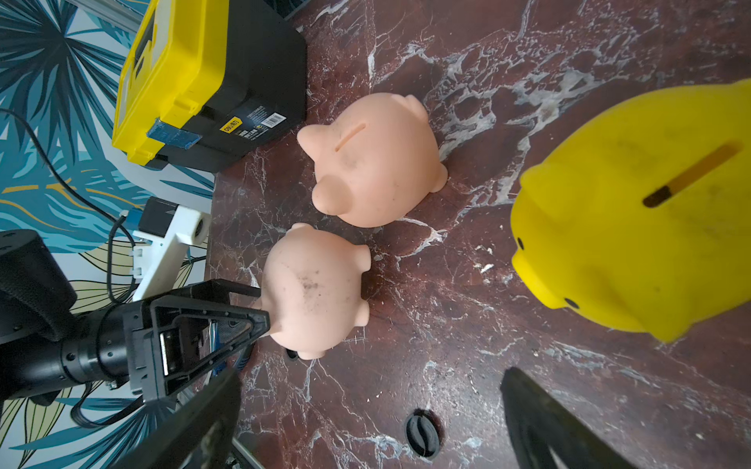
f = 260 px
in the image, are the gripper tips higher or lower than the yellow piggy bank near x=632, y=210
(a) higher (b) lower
b
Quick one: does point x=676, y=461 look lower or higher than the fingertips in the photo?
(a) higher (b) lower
b
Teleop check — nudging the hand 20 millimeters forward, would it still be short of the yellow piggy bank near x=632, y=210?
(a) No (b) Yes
b
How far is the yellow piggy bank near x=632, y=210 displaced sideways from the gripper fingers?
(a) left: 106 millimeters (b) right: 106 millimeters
b
